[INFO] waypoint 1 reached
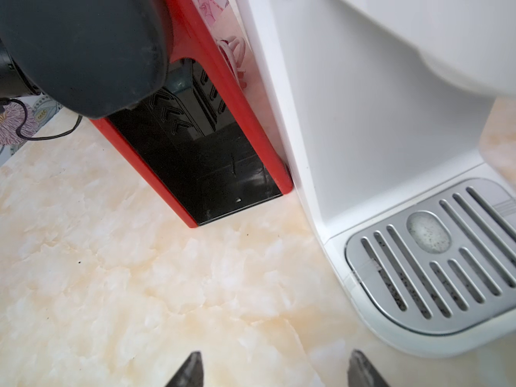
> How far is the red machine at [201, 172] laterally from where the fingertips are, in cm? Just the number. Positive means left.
+7.4
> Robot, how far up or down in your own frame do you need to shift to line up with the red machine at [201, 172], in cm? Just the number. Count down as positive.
-1.4
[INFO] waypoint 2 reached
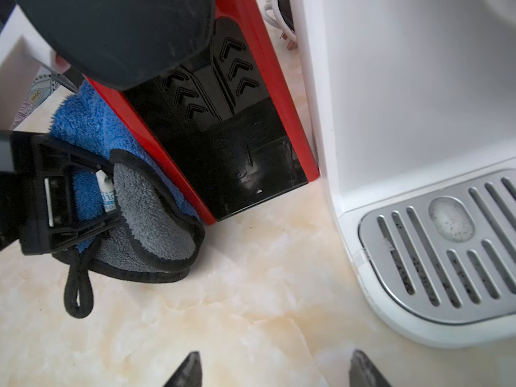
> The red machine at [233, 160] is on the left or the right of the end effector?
left
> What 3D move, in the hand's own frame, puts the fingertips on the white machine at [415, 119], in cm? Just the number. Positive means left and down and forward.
(-7.4, -7.2, +8.6)
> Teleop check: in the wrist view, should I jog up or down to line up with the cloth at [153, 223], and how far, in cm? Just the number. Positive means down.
-1.4
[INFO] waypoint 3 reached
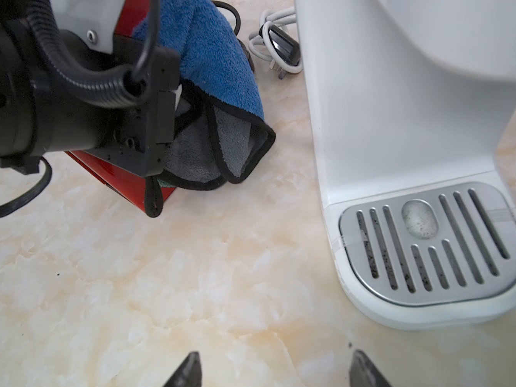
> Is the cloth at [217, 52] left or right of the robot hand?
left
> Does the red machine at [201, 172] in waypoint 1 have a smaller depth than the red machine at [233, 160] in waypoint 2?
No.
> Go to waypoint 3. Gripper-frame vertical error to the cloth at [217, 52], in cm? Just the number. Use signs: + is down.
-10.7
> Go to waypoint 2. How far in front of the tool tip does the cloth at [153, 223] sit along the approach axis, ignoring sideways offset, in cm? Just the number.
8.2
